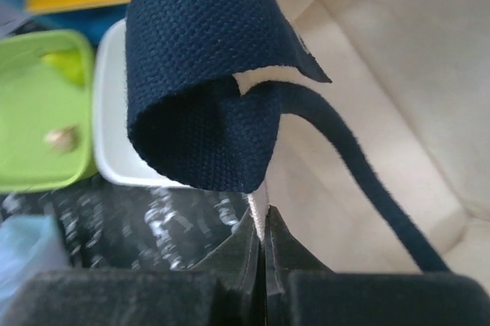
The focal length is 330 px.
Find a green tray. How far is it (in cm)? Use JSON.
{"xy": [12, 100], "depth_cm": 69.7}
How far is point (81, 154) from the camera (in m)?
0.642
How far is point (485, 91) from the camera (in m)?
0.285
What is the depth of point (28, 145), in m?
0.681
